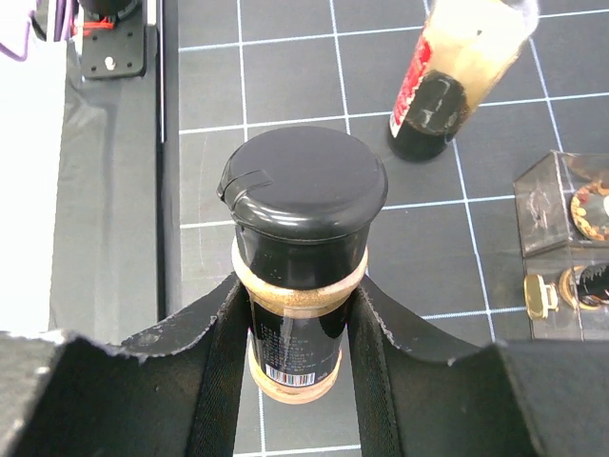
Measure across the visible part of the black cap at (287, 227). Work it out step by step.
Actual size ≈ 4.4 cm
Edges: (266, 281), (327, 128)
Size in the image = √((327 − 266)² + (281 − 128)²) = 165 px
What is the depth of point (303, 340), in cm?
11.3
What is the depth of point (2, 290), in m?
0.36
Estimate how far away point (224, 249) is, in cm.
36.7
